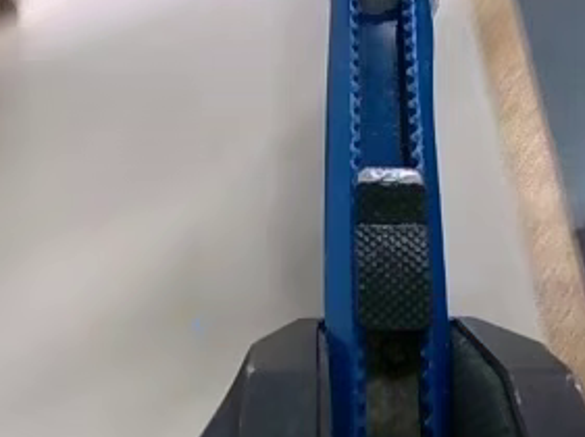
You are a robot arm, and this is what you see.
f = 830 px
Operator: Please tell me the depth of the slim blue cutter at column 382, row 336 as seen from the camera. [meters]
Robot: 0.092 m
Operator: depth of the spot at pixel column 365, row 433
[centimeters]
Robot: 8.5 cm
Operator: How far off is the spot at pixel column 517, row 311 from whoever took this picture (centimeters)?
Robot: 12.5 cm
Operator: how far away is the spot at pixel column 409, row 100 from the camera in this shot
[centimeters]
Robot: 11.7 cm
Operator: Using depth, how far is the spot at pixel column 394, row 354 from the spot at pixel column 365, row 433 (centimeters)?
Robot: 1.0 cm
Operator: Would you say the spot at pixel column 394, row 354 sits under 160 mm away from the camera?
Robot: Yes
